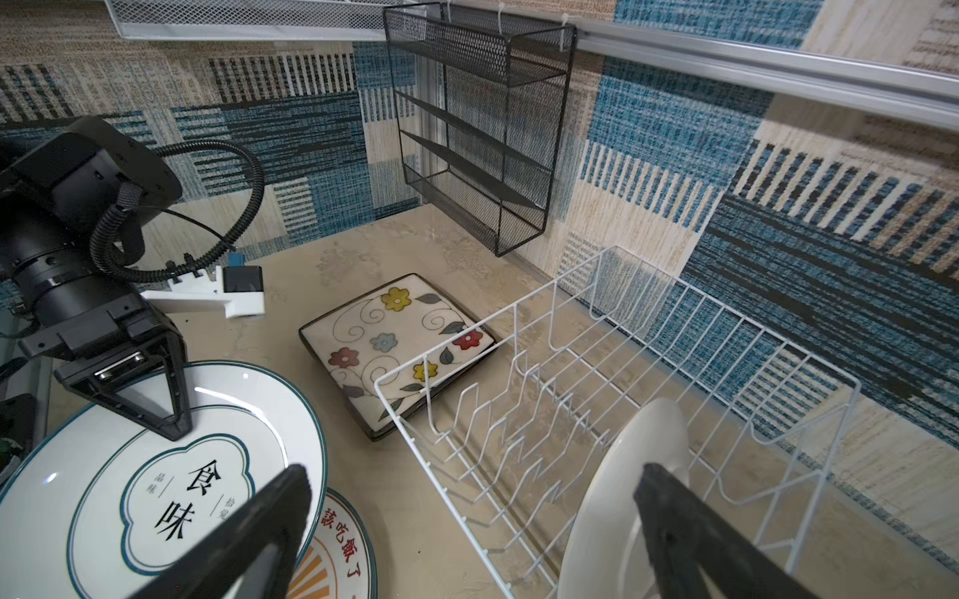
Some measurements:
Looking at the image, how far left or right of the fingertips is the top round plate located at (115, 497)?
Left by 10.7 inches.
How much more forward travel do the fingers need to be level with the square flowered plate located at (384, 327)?
15.1 inches.
Project the fingertip-to-top round plate located at (115, 497) vector onto the approach axis: how long is it?
3.9 inches.
Tell me the sideways offset of the square flowered plate located at (384, 327) relative to the end effector.
Left by 5.6 inches.
